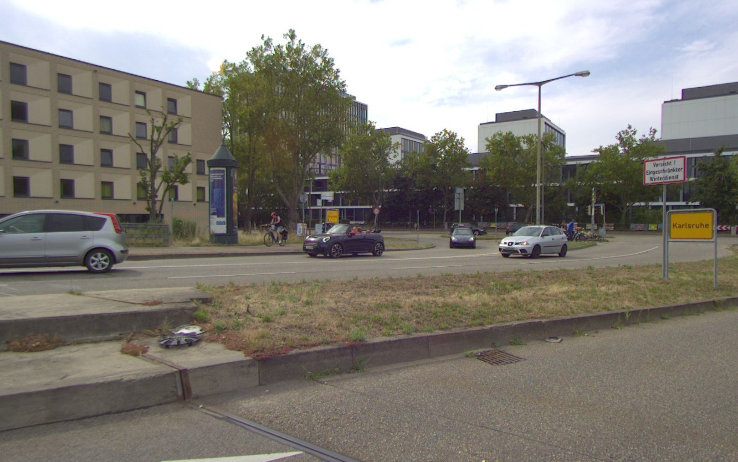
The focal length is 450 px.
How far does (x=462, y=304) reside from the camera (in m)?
6.50

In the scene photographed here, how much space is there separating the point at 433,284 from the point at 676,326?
146 inches

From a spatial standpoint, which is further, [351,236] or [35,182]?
[35,182]

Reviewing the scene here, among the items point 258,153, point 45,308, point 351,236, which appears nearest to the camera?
point 45,308

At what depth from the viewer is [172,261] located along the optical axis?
13.7 meters

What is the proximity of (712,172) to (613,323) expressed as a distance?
59.4 metres

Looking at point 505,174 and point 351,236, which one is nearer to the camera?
point 351,236

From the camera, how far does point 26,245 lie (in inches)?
410

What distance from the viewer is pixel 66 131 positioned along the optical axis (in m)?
37.0

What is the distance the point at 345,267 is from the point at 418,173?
55915 mm

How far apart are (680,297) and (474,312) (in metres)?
4.90

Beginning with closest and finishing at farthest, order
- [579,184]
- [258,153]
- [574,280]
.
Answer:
[574,280] → [258,153] → [579,184]

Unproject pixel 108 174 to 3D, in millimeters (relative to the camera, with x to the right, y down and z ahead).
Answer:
(-23155, -4837, 39749)

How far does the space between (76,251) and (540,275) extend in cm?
1087

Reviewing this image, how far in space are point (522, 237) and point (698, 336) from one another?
13912 mm

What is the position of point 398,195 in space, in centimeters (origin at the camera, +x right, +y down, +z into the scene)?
(474, -545, 7177)

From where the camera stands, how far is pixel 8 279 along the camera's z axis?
28.7ft

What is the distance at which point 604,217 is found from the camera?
57.9 m

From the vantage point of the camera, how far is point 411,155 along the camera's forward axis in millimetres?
68185

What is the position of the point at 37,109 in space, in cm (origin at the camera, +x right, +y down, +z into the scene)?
(-2612, -920, 3527)

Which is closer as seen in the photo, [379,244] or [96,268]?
[96,268]

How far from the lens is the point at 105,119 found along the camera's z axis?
3971 cm

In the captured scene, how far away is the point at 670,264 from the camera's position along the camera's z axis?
12.9 meters
